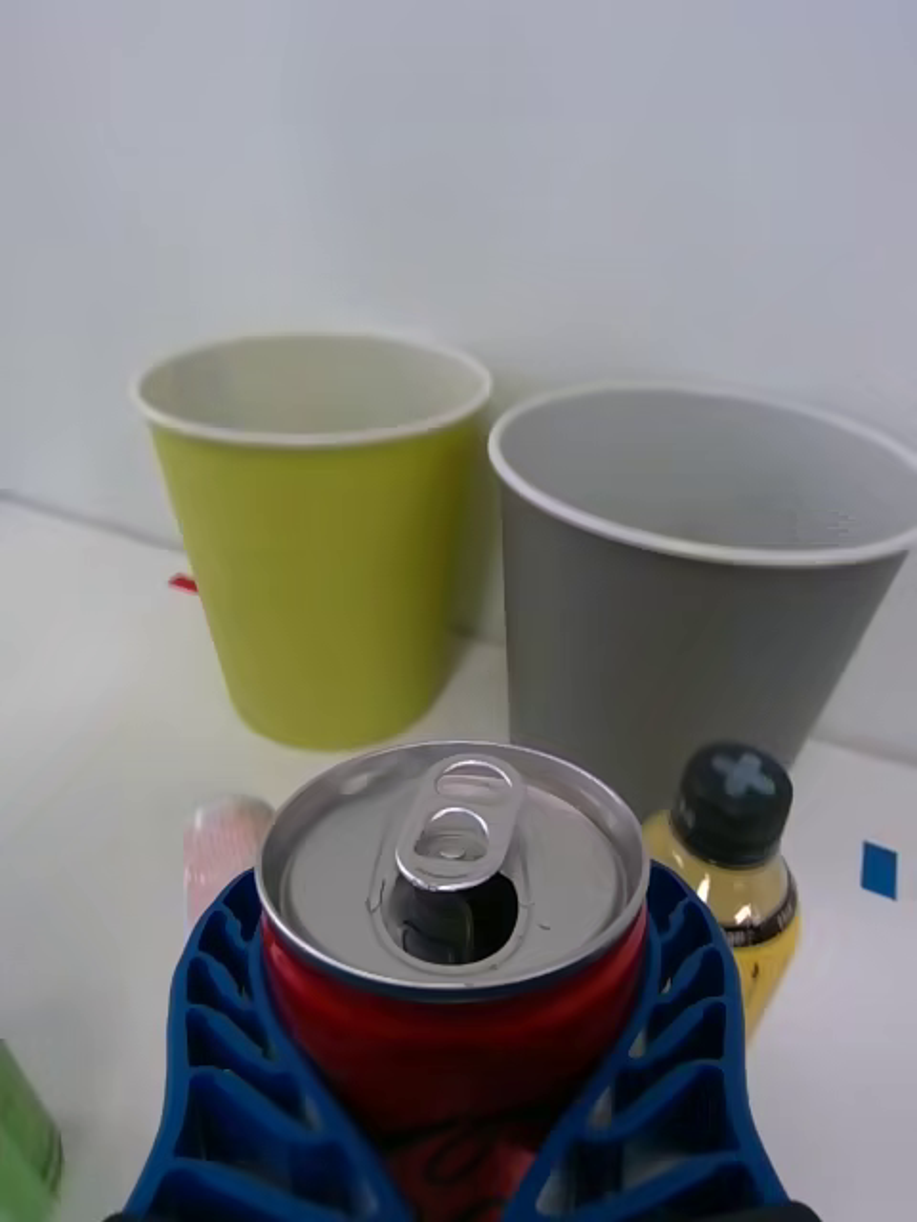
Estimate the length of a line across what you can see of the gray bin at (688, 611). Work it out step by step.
Real size ≈ 17.2 cm
Edge pixels: (505, 602), (881, 602)
Size in the image = 881 − 505 = 376 px
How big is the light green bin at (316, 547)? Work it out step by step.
Real size ≈ 28.2 cm
Edge pixels: (312, 335), (312, 749)
Size in the image = 749 − 335 = 414 px
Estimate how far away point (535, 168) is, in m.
0.414
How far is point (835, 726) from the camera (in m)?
0.531
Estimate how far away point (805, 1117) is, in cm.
32.9
